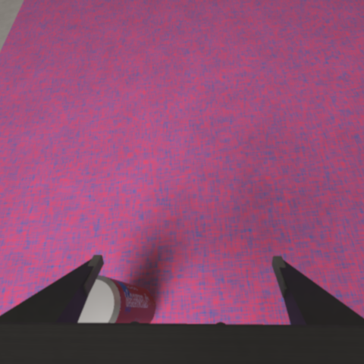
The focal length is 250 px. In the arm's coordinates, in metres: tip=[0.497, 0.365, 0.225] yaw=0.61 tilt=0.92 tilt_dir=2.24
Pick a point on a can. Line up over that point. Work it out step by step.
Can: at (117, 303)
Where the gripper would land if lowered vertically: (207, 287)
Offset right in the image ≈ -0.070 m
Offset up in the image ≈ -0.023 m
Image right, in the arm's axes = (cos(yaw), sin(yaw)) = (cos(0.61), sin(0.61)) = (0.820, 0.573)
Image up, in the arm's axes = (-sin(yaw), cos(yaw)) = (-0.573, 0.820)
Move = offset right · image right + offset up · image up = -0.070 · (0.820, 0.573) + (-0.023) · (-0.573, 0.820) = (-0.044, -0.059) m
Target = tip + move = (0.497, 0.365) + (-0.044, -0.059) = (0.453, 0.306) m
Length of the move = √((-0.044)² + (-0.059)²) = 0.074 m
Already lined up (within 0.02 m)? 0.074 ≥ 0.02, so no
